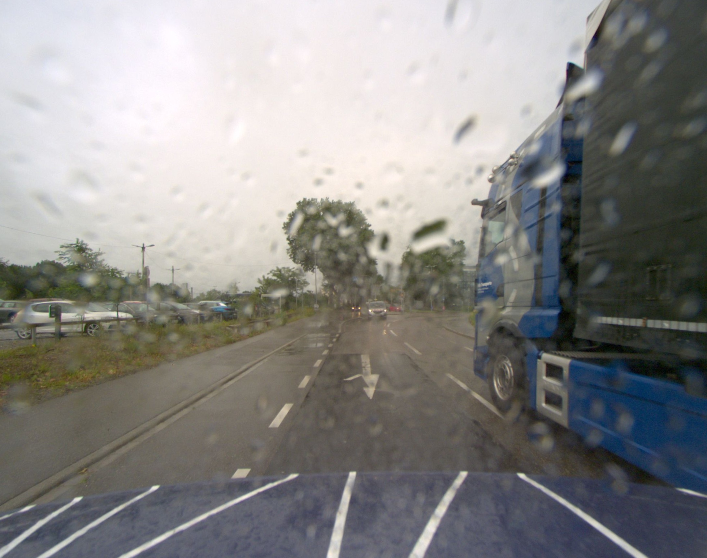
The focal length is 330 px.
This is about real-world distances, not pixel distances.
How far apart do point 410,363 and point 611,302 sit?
577 cm

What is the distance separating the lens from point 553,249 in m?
3.43

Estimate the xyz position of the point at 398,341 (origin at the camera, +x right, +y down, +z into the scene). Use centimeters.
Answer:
(171, 244, 1240)

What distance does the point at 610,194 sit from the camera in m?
2.87

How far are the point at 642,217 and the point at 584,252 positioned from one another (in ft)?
1.90

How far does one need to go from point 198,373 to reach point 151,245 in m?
38.0

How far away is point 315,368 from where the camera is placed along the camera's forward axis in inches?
329

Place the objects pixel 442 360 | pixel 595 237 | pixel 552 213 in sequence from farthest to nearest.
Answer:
pixel 442 360
pixel 552 213
pixel 595 237

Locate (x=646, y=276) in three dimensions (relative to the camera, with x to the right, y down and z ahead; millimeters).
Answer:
(1987, -10, 2246)

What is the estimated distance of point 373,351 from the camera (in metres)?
10.2

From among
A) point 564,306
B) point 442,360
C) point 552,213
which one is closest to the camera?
point 564,306

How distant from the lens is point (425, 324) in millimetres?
21792

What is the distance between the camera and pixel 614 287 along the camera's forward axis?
2.91 m

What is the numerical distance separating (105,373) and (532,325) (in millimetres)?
8137

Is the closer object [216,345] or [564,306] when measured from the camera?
[564,306]

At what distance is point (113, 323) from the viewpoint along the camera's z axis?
35.7 feet

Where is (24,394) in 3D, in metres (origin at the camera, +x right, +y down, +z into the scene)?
(-5.51, 1.94, 5.33)

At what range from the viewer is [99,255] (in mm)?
10160

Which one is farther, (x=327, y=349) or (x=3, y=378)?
(x=327, y=349)

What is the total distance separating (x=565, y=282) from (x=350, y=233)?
217ft

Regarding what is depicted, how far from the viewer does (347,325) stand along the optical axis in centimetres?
2372

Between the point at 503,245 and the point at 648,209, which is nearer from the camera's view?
the point at 648,209

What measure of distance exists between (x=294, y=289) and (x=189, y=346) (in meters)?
34.5
